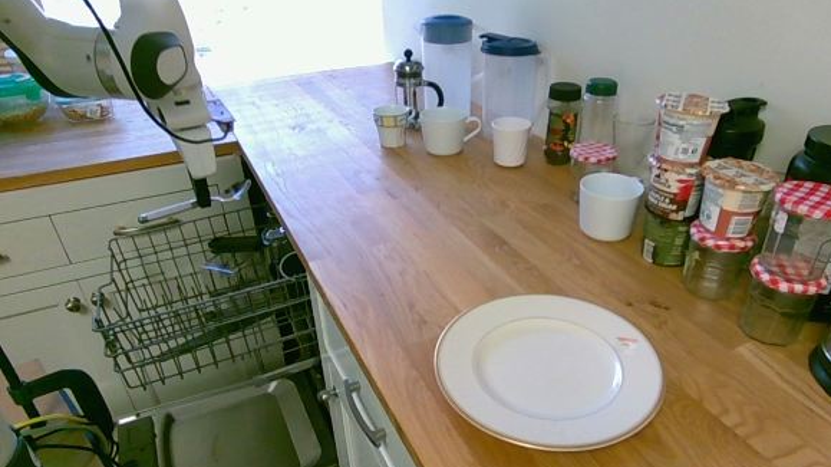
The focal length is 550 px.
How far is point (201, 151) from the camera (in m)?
0.851
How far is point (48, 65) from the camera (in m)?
0.722
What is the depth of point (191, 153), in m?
0.844
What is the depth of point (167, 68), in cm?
76.2
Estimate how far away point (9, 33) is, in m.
0.671
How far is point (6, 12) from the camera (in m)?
0.643
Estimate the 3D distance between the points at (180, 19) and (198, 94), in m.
0.107
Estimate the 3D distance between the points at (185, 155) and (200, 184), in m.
0.124
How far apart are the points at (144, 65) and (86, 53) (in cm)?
7.1
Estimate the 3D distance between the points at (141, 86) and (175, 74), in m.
0.059
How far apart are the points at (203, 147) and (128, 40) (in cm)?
17.4
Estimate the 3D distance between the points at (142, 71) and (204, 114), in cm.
11.7
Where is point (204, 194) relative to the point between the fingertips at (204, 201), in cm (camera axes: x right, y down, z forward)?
0.9, -1.0, -2.0
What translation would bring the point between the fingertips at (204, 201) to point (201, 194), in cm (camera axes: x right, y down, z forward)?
0.6, -1.0, -2.3
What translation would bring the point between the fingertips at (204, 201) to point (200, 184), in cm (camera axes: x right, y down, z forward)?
1.0, -2.5, -3.8
